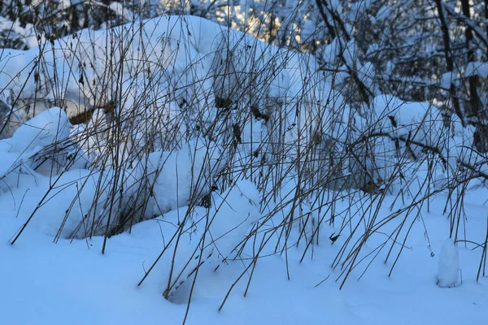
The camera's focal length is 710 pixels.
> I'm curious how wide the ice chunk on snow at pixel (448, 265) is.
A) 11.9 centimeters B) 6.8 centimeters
B
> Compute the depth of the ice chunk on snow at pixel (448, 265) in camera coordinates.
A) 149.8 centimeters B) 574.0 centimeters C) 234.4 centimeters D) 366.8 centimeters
C
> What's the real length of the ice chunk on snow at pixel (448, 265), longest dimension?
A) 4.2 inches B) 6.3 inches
B
